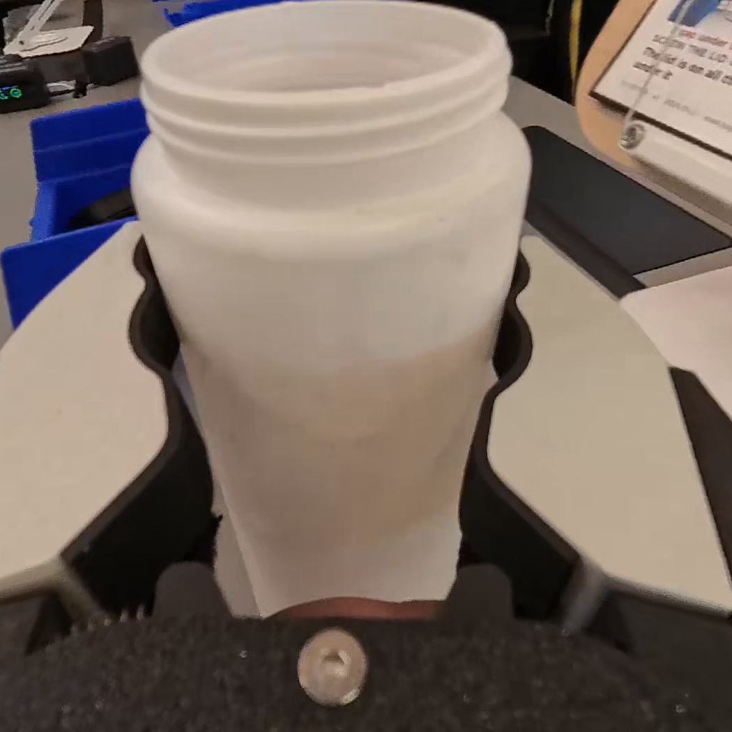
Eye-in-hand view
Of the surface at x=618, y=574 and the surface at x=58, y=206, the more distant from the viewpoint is the surface at x=58, y=206.
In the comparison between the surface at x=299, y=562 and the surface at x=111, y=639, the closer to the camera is the surface at x=111, y=639.
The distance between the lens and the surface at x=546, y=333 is 96mm.
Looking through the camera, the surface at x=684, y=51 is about 248mm away.
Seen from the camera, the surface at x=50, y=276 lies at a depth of 294mm.
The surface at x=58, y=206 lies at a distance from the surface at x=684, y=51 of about 452mm.
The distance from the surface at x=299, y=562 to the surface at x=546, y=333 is 76mm.
